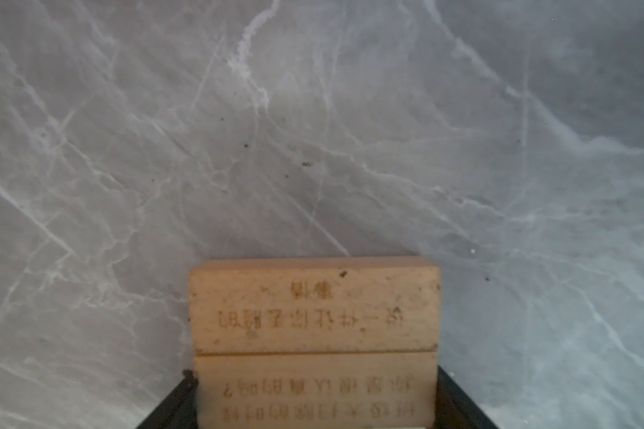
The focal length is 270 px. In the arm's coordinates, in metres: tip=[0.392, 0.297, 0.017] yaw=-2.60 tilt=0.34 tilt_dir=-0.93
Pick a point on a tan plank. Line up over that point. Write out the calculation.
Tan plank: pixel (335, 390)
Going straight down, the gripper lands at: (314, 378)
Error right in the image ≈ 0.007 m
Error up in the image ≈ 0.005 m (measured in the arm's xy plane; from this camera angle, the point appears below the landing spot)
Image right, in the arm's axes = (cos(yaw), sin(yaw)) = (cos(-2.60), sin(-2.60)) = (-0.857, -0.516)
Image up, in the arm's axes = (-sin(yaw), cos(yaw)) = (0.516, -0.857)
Move = error right · image right + error up · image up = 0.007 · (-0.857, -0.516) + 0.005 · (0.516, -0.857) = (-0.003, -0.008) m
New position = tip + move = (0.392, 0.297) + (-0.003, -0.008) = (0.389, 0.289) m
Distance to move = √((-0.003)² + (-0.008)²) = 0.009 m
Lined up before the move (within 0.02 m)? 0.009 < 0.02, so yes
